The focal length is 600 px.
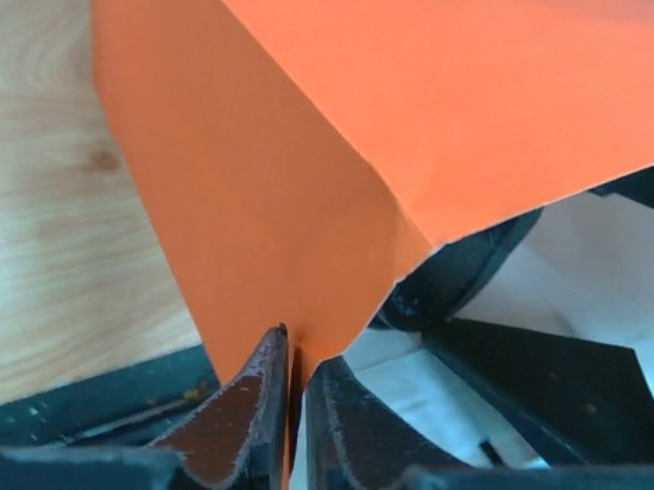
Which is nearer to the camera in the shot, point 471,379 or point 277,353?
point 277,353

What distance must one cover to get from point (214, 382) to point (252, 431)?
1.024 ft

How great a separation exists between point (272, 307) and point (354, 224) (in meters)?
0.045

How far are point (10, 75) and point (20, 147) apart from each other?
37 mm

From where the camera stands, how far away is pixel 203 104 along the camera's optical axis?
17.0 centimetres

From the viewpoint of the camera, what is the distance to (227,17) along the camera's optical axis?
0.147 m

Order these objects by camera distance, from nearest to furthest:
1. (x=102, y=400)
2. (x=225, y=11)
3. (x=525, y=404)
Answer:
1. (x=225, y=11)
2. (x=525, y=404)
3. (x=102, y=400)

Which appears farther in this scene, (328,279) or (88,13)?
(88,13)

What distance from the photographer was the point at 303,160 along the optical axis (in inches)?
4.92

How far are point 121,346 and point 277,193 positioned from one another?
9.33 inches

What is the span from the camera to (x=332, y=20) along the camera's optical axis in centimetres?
14.8

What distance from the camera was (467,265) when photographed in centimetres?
21.9

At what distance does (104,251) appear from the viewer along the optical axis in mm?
330

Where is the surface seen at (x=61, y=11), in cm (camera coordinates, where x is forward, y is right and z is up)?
(31.2, -14.0, 12.2)

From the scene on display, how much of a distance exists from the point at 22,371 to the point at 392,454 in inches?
11.69

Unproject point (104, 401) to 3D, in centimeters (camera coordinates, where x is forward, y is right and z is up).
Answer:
(34.6, -13.2, -9.3)

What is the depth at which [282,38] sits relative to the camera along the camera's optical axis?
0.138 m

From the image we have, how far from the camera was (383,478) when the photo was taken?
6.4 cm

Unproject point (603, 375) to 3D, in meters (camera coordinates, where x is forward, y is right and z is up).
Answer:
(0.208, 0.095, -0.045)

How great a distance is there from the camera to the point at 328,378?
10.5cm

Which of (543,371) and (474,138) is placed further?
(543,371)

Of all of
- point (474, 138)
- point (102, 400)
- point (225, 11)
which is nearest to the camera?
point (474, 138)

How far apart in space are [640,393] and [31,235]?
0.947 feet
